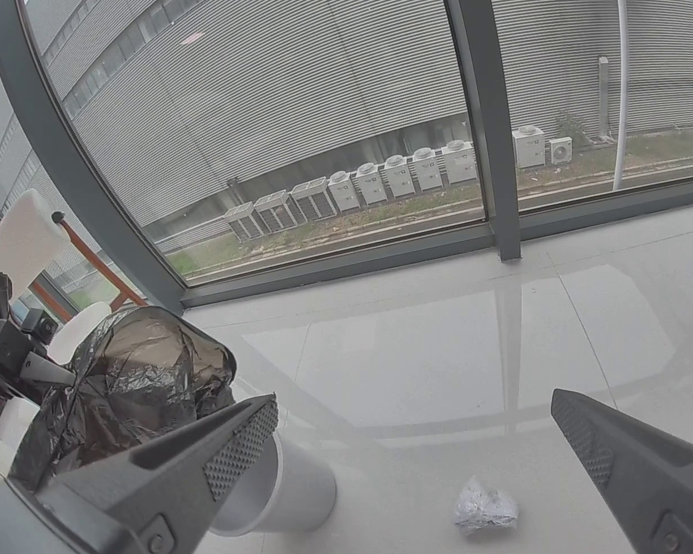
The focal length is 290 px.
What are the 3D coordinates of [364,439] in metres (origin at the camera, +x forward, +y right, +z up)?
(0.646, 0.029, -0.378)

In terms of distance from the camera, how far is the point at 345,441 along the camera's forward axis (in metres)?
0.662

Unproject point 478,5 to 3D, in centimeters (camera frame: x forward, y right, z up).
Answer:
(39.2, 22.6, 52.6)

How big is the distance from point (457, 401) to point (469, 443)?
0.324 feet

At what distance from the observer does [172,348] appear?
0.888 ft

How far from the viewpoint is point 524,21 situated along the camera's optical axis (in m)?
0.476

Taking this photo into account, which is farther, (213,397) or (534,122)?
(534,122)

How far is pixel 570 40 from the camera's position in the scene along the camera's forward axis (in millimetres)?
460

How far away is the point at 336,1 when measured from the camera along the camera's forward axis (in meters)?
0.549

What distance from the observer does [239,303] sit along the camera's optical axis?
1.239 m

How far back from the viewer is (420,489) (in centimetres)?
52.0

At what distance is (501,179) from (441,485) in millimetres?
717

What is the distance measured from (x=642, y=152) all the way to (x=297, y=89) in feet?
3.561

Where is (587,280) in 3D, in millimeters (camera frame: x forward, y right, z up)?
(615, 631, -21)

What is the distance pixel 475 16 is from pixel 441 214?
0.600 m

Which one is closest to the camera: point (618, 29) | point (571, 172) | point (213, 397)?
point (213, 397)

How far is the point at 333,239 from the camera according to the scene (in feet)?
3.534

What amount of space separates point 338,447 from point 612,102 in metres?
1.180

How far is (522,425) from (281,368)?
2.240ft

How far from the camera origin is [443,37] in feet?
1.846

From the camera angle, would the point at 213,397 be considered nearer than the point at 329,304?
Yes

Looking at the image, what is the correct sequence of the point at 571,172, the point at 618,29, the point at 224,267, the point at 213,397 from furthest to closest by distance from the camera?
the point at 224,267 → the point at 571,172 → the point at 618,29 → the point at 213,397

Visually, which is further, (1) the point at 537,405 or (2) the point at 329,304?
(2) the point at 329,304
